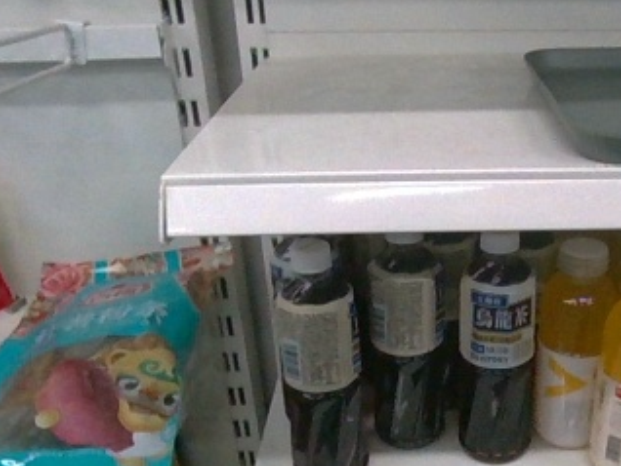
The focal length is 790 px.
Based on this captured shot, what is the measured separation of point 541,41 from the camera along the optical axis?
30.00 inches

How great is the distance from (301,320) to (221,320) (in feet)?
1.127

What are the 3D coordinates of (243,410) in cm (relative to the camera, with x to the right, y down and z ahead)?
(-8.2, 21.7, 96.5)

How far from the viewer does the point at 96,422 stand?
61.5cm

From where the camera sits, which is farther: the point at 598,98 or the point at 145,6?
the point at 145,6

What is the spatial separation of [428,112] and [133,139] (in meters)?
0.370

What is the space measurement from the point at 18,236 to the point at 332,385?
1.462 ft

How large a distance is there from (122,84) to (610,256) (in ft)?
1.616

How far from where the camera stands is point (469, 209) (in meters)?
0.449

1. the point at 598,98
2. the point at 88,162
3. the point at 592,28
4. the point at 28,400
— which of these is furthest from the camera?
the point at 88,162

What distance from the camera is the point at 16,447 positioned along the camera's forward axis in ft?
1.968

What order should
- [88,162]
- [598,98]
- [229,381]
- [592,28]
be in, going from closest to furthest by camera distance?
[598,98]
[592,28]
[88,162]
[229,381]

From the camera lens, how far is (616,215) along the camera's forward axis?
1.441 feet

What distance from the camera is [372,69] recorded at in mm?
730

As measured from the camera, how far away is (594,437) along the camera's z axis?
2.017ft

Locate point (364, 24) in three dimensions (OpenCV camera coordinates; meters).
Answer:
(0.053, -0.198, 0.779)

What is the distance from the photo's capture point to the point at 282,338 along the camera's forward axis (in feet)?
1.988

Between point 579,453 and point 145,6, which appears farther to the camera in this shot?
point 145,6

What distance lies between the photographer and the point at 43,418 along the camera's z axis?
62.5 cm

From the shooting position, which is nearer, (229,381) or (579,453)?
(579,453)

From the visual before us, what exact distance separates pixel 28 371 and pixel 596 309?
0.476m

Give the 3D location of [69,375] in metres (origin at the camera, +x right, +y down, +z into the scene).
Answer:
(-0.192, 0.117, 0.667)

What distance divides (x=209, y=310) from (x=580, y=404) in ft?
1.303
